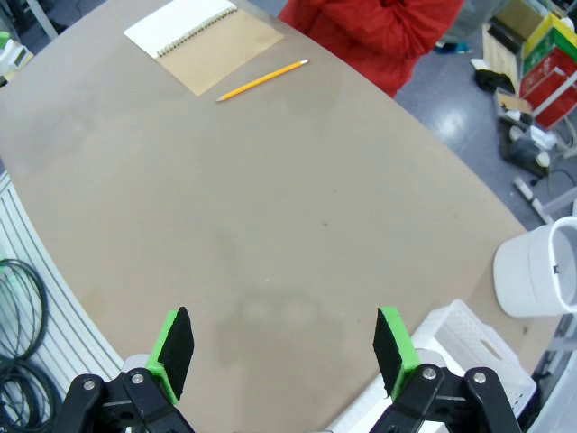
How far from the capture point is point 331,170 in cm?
48.2

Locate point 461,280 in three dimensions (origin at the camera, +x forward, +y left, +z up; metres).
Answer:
(0.449, -0.264, -0.085)

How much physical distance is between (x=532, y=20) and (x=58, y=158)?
296.5 centimetres

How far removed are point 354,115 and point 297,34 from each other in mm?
212

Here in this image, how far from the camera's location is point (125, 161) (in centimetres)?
46.8

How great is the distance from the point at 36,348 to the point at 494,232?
0.91m

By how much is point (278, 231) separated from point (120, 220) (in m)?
0.24

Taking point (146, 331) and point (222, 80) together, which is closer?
point (146, 331)

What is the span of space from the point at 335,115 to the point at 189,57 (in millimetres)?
291

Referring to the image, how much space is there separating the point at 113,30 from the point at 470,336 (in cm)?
87.3

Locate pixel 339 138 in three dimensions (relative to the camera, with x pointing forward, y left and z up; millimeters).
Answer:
(498, -79, 135)

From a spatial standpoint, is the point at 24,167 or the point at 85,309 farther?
the point at 24,167

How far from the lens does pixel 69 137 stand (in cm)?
47.6

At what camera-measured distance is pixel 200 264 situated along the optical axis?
1.427 ft

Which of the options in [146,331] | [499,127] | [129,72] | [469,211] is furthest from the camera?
[499,127]

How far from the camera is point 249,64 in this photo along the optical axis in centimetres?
52.9

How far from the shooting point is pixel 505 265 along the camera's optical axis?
1.380 feet

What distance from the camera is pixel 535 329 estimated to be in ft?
1.41

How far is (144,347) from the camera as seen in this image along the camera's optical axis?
0.40 m

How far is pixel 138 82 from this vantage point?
1.675 feet

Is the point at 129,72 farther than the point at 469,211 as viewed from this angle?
Yes

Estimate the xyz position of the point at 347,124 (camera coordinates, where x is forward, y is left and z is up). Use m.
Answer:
(0.506, -0.095, 0.163)

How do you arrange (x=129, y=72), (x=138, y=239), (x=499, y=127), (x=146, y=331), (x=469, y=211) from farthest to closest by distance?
(x=499, y=127), (x=129, y=72), (x=469, y=211), (x=138, y=239), (x=146, y=331)
